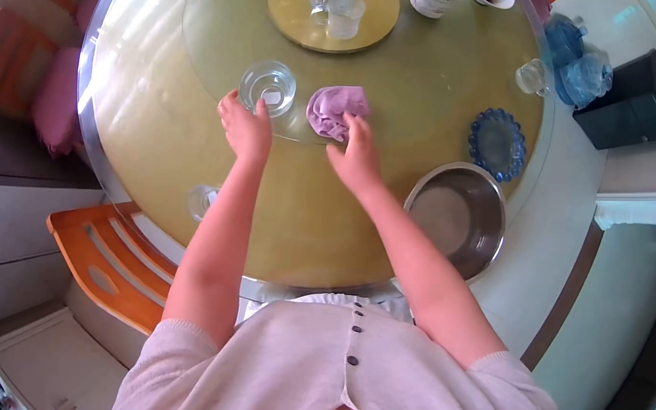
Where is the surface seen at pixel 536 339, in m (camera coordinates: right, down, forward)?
(1.384, 0.928, 1.444)

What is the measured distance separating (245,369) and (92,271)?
0.542m

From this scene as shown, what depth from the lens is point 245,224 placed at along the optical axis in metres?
0.395

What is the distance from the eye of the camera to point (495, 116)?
601 millimetres

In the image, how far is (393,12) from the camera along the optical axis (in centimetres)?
59.9

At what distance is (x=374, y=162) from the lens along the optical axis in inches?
18.81

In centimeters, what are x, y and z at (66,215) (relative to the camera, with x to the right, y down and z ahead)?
(-70.7, 5.2, 56.9)

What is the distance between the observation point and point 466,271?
0.577 m

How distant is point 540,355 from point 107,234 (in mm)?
2341

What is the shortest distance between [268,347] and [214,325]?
2.82 inches

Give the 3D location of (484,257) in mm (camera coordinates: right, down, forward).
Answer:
(336, 118, 565)

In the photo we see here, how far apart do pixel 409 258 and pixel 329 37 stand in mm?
519

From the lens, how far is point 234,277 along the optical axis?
0.356 metres

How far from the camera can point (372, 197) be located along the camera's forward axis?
1.430 feet

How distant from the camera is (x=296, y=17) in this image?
1.881ft

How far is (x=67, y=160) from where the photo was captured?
96.1 cm

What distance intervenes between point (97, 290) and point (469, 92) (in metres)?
1.001

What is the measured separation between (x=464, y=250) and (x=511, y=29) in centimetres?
68.6

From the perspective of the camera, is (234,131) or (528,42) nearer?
(234,131)
